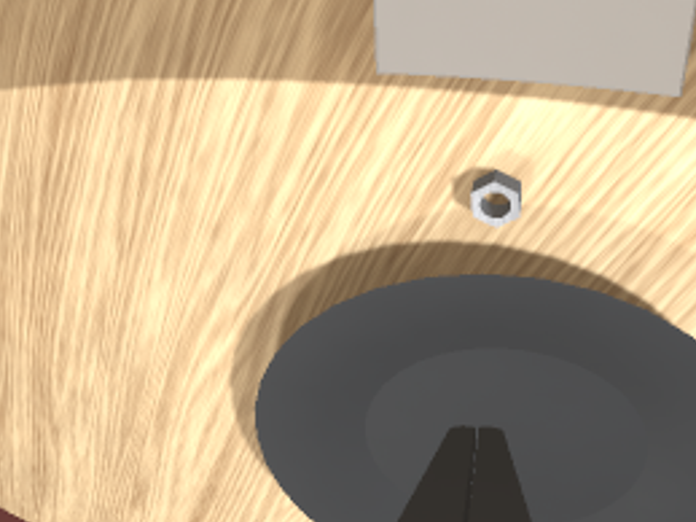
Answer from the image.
> 0.37 meters — is the plate at column 530, row 367 closer than that to the camera? Answer in JSON.
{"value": true}
> From where the camera stands, is the block at column 533, row 22 or the spot at column 597, row 343 closer? Answer in JSON.
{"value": "block at column 533, row 22"}
> Is it more than 0.11 meters from the camera to the nut at column 495, row 211? Answer in JSON.
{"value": true}
